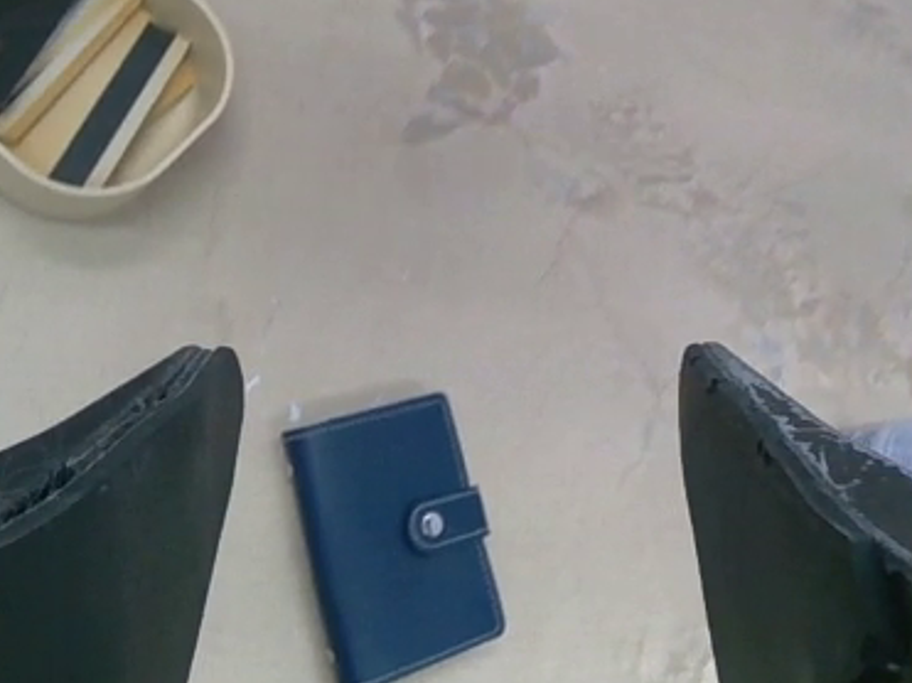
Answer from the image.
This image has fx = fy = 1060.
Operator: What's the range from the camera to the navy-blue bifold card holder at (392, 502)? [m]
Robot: Looks like 0.433 m.
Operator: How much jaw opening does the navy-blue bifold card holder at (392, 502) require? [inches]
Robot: That'd be about 3.0 in.
